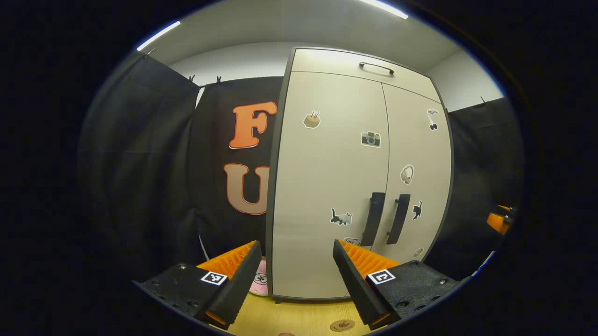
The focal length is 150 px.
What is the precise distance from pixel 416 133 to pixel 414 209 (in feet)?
0.775

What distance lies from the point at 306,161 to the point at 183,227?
0.895 meters

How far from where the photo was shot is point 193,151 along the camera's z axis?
81.9 cm

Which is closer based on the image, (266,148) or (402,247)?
(402,247)

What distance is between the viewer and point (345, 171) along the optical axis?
0.316 metres

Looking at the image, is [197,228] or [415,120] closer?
[415,120]

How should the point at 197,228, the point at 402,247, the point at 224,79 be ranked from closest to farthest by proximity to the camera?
the point at 402,247, the point at 197,228, the point at 224,79

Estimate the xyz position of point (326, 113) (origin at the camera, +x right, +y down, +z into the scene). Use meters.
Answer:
(0.066, -0.152, 0.328)

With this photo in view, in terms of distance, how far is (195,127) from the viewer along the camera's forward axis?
2.718ft

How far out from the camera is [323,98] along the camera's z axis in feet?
1.088

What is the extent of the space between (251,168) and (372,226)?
72.9 centimetres

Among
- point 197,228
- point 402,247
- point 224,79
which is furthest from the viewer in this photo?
point 224,79

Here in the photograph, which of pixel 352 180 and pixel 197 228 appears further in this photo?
pixel 197 228

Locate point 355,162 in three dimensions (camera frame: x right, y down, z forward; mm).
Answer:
(127, -19, 316)

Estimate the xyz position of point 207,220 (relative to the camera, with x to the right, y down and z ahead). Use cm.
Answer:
(-61.5, 39.1, 81.3)

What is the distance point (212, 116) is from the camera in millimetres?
864

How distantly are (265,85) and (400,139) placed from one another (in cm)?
95.5

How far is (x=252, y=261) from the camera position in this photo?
0.106 m

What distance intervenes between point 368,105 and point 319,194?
284 mm

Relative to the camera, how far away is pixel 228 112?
86.7 centimetres

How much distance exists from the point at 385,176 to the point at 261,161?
67.9 centimetres

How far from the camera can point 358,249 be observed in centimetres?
11.1

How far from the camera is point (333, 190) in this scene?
31.5 centimetres
